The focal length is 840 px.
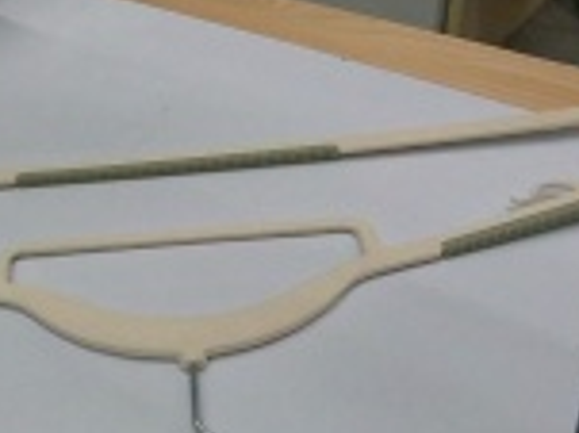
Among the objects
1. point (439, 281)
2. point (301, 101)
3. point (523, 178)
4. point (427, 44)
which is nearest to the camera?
point (439, 281)

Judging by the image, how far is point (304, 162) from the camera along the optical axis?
39.2 cm

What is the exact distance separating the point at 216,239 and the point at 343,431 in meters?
0.107

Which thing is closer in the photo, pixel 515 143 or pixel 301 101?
pixel 515 143

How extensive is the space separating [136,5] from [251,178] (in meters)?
0.212

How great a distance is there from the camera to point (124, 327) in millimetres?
300

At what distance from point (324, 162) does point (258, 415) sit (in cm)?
15.2

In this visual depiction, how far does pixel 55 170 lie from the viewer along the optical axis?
0.376m

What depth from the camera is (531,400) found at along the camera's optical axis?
0.281m

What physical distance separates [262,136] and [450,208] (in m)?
0.099

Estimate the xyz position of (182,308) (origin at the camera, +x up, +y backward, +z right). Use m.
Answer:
(-0.035, -0.311, -0.041)

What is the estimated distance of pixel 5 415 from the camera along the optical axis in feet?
0.873

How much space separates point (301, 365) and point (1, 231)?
146 millimetres

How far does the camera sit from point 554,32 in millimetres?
1888

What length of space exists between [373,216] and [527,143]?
91 mm

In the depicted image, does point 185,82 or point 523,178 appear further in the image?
point 185,82

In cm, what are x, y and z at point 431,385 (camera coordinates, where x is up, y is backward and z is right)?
(-5.6, -28.5, 4.6)

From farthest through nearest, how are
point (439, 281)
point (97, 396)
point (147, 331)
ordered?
1. point (439, 281)
2. point (147, 331)
3. point (97, 396)

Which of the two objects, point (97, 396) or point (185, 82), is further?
point (185, 82)

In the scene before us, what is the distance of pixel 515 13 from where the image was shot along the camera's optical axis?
6.054ft

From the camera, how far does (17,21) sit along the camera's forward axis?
0.521 m

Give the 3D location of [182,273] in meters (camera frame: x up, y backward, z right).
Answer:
(-0.023, -0.327, -0.043)

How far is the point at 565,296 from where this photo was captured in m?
0.322
